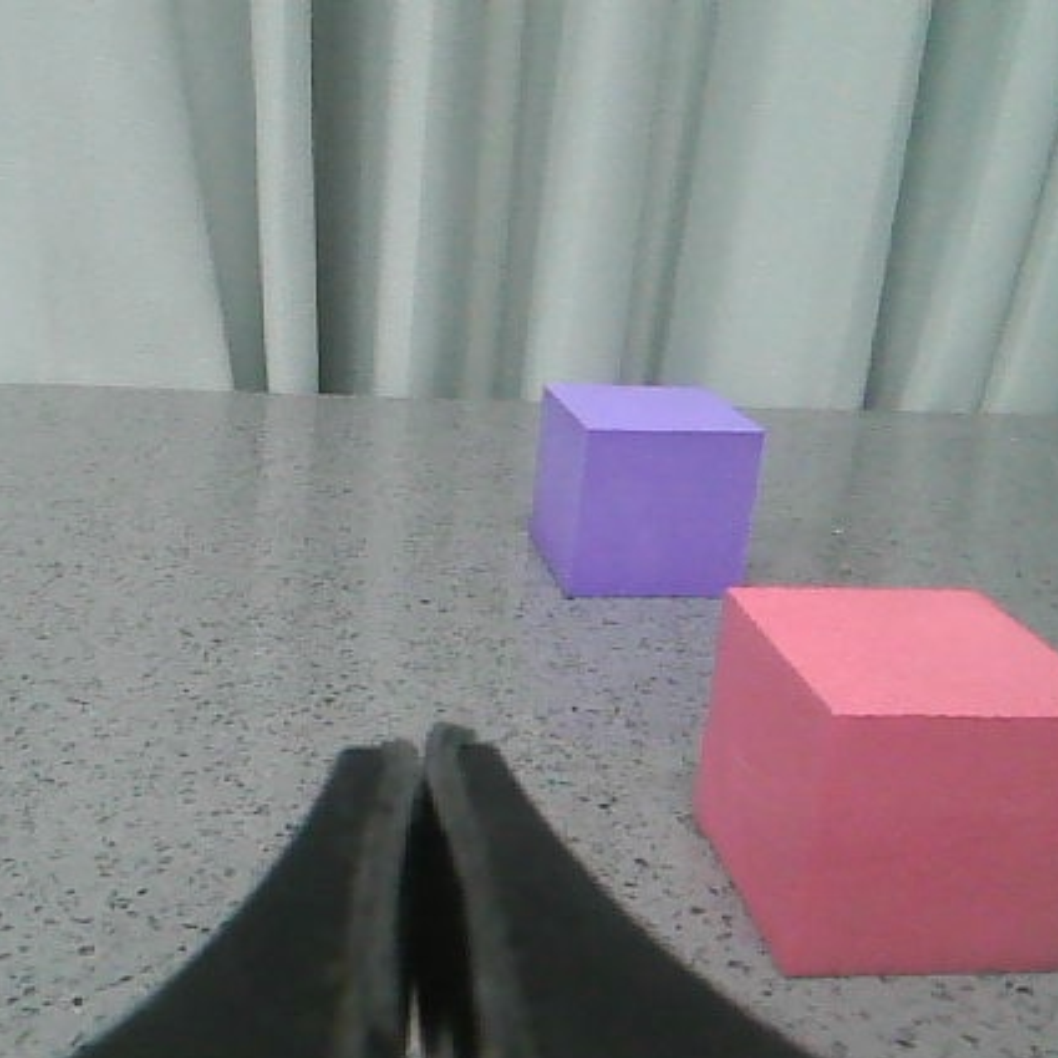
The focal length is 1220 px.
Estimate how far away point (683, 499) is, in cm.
40.4
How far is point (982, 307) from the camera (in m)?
0.68
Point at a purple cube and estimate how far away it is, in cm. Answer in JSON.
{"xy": [643, 489], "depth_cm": 40.1}
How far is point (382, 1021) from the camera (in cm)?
7.7
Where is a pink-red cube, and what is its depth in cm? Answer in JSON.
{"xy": [912, 772], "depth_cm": 22.7}
